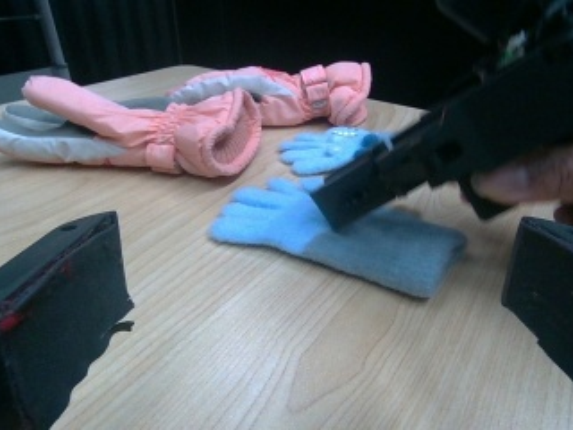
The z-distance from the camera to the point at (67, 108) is 272 millimetres.
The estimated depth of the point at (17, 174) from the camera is 287 millimetres.
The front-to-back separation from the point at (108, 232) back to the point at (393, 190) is 90 millimetres.
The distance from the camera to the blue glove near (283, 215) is 224 millimetres.
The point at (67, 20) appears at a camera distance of 914 millimetres.
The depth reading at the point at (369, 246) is 196 millimetres.
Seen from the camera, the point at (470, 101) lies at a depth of 138 millimetres.
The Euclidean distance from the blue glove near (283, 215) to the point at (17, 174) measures 214 millimetres.
